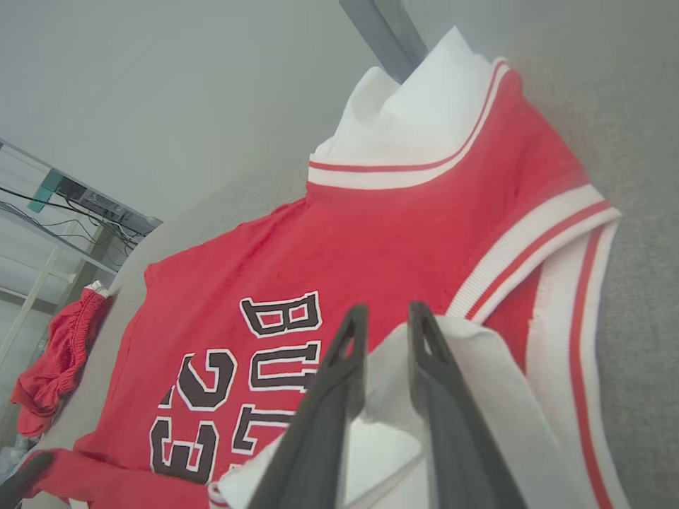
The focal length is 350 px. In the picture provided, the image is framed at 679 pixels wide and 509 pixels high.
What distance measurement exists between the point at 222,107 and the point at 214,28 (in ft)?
0.537

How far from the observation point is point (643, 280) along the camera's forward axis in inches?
4.24

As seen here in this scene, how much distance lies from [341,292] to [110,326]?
394mm

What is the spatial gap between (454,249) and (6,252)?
3100 millimetres

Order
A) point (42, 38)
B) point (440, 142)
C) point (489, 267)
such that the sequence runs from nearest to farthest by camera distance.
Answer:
point (489, 267) < point (440, 142) < point (42, 38)

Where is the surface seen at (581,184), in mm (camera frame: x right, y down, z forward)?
(97, -28, 131)

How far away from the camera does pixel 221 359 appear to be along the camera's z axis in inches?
9.43

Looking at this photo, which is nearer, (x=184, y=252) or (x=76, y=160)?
(x=184, y=252)

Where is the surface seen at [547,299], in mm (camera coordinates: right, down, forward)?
(76, 17, 122)

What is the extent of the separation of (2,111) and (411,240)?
3.557ft

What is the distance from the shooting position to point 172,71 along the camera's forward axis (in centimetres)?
64.0

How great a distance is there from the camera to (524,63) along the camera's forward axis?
214 mm

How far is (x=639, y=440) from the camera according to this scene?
8.9 centimetres

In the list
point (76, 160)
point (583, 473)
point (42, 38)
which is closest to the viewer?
point (583, 473)

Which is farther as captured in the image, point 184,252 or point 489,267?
point 184,252

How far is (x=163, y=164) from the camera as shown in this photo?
911mm

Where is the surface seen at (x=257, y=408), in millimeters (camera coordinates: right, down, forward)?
(-44, 83, 196)

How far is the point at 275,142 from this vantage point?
0.746 meters

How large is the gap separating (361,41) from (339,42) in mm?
32

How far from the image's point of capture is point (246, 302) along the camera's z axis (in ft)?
0.811

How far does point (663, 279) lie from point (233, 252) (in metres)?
0.276

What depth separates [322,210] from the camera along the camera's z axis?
235mm
